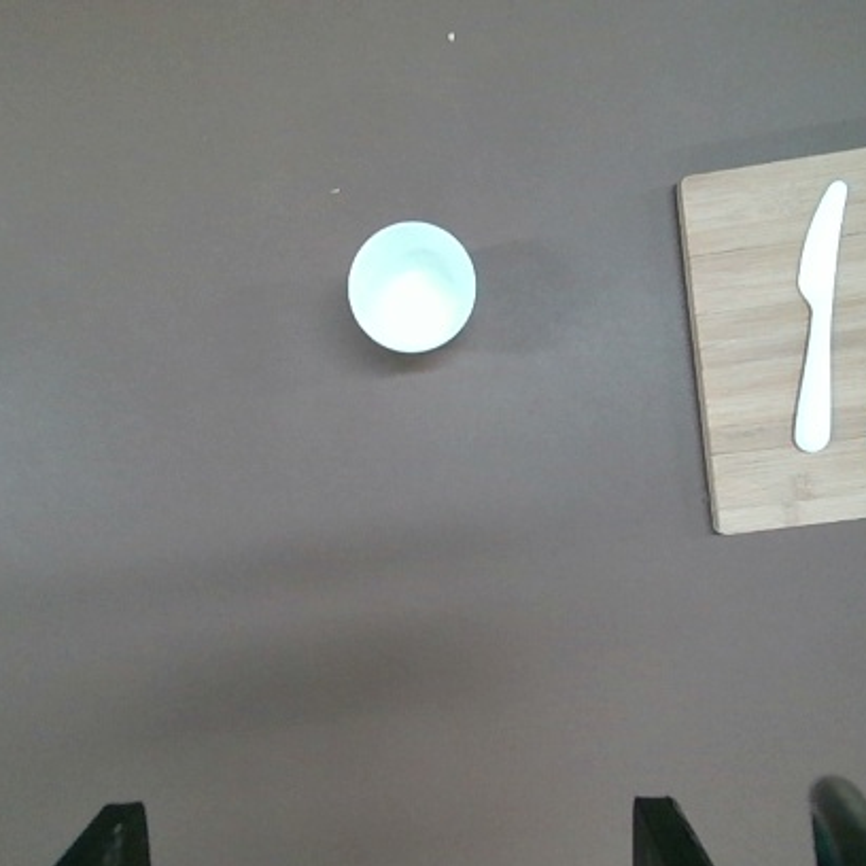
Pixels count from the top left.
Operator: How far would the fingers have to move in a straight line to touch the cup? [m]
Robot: around 0.421 m
